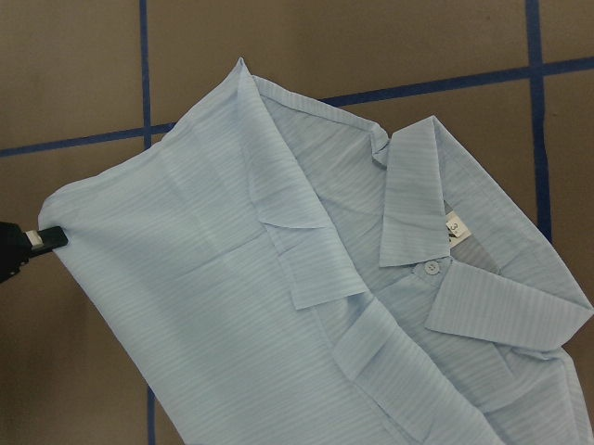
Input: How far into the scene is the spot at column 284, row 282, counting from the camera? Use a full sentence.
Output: In this image, the depth of the spot at column 284, row 282 is roughly 16.1in.
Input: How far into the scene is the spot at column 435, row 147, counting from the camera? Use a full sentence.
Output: In this image, the depth of the spot at column 435, row 147 is roughly 14.6in.
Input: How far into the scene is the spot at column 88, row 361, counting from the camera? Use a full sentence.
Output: In this image, the depth of the spot at column 88, row 361 is roughly 19.9in.
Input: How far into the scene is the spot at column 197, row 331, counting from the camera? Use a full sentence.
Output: In this image, the depth of the spot at column 197, row 331 is roughly 17.0in.
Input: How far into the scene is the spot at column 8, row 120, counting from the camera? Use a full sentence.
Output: In this image, the depth of the spot at column 8, row 120 is roughly 22.3in.
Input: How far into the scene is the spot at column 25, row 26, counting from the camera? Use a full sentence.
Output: In this image, the depth of the spot at column 25, row 26 is roughly 22.2in.
